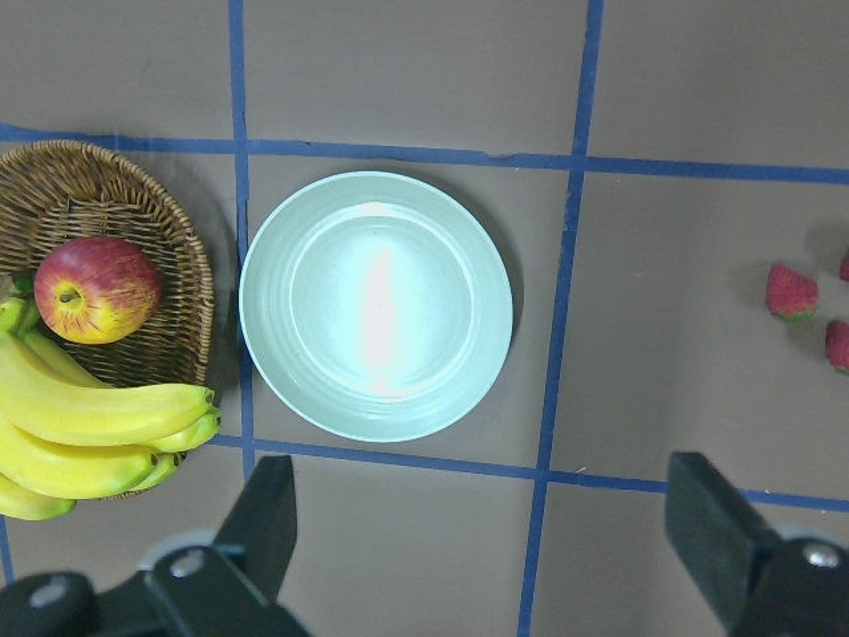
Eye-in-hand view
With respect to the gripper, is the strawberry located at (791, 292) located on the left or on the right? right
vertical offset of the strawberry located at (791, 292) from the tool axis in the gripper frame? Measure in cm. 0.3 up
